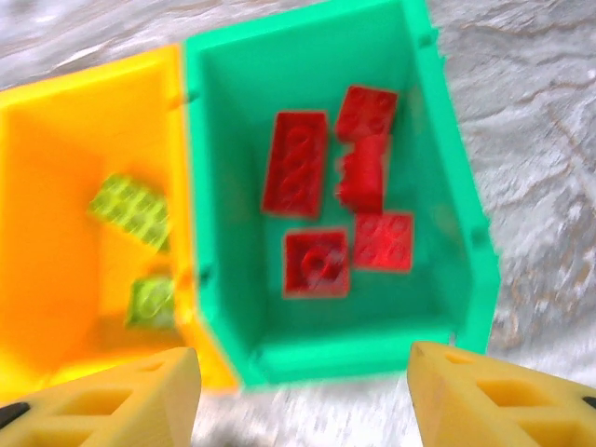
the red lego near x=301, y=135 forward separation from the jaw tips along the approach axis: 15.3 centimetres.
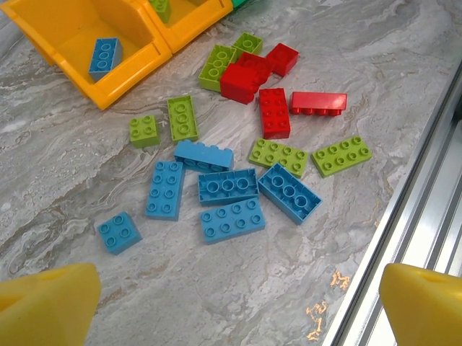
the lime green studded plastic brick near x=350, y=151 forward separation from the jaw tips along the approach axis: 24.0 centimetres.
